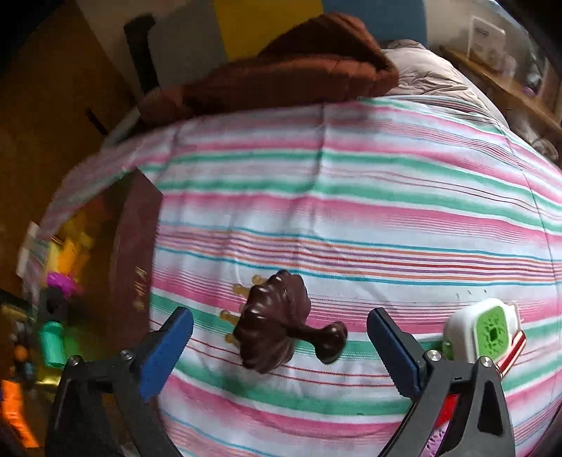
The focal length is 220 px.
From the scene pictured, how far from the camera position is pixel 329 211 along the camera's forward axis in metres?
0.185

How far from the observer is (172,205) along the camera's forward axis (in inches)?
8.95

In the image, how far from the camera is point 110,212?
240mm

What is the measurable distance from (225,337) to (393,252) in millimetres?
149

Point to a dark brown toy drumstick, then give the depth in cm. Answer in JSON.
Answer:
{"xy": [281, 323], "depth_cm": 11.0}

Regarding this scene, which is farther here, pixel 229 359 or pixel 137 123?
pixel 137 123

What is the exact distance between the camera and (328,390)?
0.123 meters

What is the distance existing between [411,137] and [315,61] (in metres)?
0.164

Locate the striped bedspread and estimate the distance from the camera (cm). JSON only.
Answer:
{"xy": [351, 210], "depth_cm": 18.1}

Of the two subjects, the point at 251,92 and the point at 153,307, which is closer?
the point at 153,307

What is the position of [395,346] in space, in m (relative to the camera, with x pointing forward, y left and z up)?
(0.074, -0.049, -0.042)

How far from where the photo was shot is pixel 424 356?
0.062 m

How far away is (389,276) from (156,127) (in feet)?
1.582

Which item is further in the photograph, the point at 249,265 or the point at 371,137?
the point at 371,137

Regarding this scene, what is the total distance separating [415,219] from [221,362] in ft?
0.662

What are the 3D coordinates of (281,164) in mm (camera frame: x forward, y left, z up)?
(220, -2, 87)

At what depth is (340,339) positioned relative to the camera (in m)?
0.100

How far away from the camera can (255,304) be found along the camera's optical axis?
10.6cm

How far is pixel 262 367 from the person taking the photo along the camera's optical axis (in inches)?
4.36
